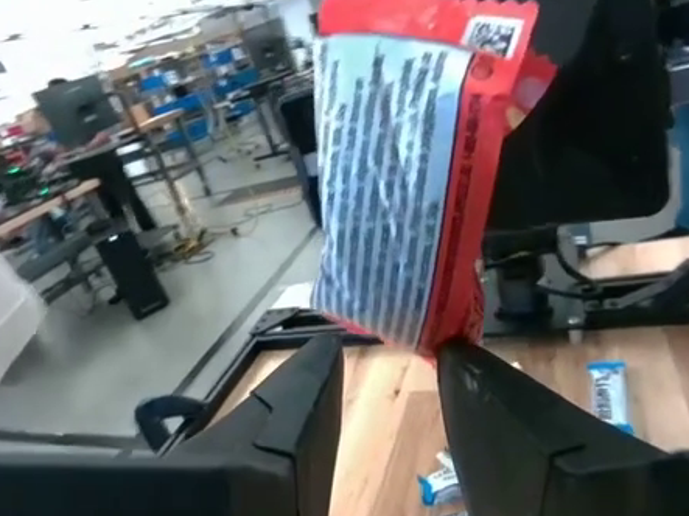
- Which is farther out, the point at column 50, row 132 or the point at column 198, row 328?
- The point at column 50, row 132.
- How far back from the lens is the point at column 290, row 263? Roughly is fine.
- 3.5 meters.
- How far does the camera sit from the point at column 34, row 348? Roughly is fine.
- 3.6 meters.
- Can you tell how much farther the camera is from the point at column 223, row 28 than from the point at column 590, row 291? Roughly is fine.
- 4.7 meters.
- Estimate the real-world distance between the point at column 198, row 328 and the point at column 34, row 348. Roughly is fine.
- 1.4 meters.
